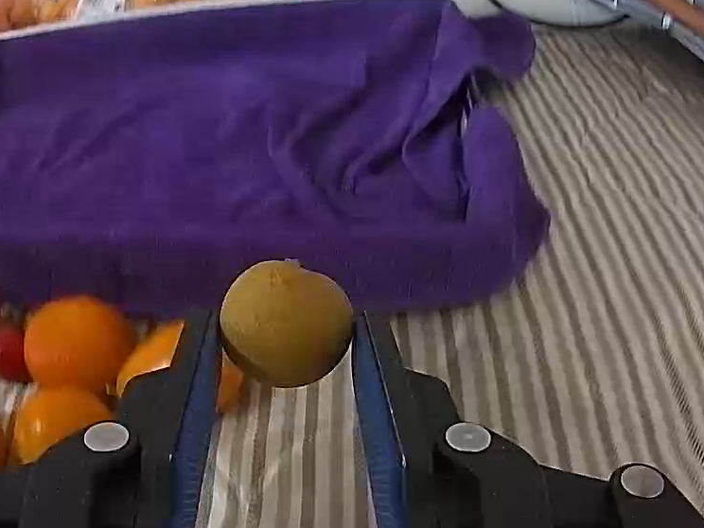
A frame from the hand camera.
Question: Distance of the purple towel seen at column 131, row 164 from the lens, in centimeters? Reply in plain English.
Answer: The distance from the camera to the purple towel seen at column 131, row 164 is 29.5 cm.

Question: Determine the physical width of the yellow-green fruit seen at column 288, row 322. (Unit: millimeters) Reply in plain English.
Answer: The breadth of the yellow-green fruit seen at column 288, row 322 is about 26 mm.

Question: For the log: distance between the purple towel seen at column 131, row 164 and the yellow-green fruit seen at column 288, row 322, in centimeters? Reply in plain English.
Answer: The distance of the purple towel seen at column 131, row 164 from the yellow-green fruit seen at column 288, row 322 is about 20.7 cm.

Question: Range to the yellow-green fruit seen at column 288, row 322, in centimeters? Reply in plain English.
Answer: The yellow-green fruit seen at column 288, row 322 sits 10.7 cm from the camera.

